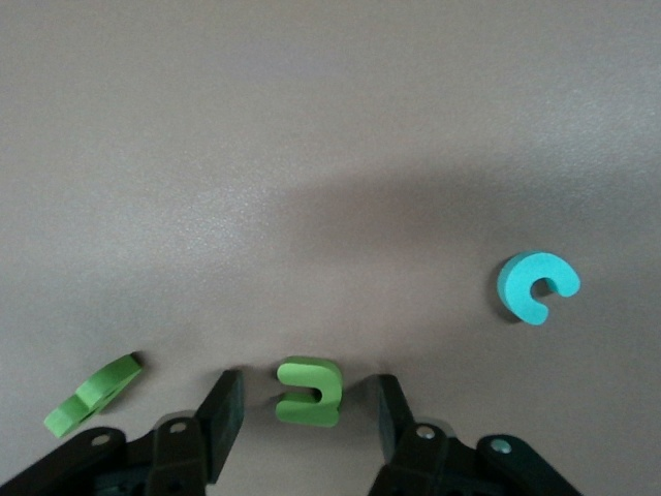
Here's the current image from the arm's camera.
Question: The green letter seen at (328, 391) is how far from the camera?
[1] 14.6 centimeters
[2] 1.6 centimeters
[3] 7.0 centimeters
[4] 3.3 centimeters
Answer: [1]

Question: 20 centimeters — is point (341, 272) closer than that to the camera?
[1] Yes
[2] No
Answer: [1]

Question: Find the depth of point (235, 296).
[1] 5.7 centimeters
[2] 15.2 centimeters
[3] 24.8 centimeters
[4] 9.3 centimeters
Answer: [2]

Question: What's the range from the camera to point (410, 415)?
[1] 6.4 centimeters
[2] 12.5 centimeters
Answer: [2]

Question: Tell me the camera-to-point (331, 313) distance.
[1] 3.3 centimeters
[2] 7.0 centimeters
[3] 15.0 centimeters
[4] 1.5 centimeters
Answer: [3]

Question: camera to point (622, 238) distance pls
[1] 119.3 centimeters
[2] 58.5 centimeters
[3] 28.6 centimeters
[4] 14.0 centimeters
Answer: [4]

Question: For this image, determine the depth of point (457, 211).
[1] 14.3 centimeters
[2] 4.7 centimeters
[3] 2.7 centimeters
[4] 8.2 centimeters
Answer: [1]

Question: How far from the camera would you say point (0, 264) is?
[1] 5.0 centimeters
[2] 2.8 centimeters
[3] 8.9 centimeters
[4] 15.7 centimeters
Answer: [4]

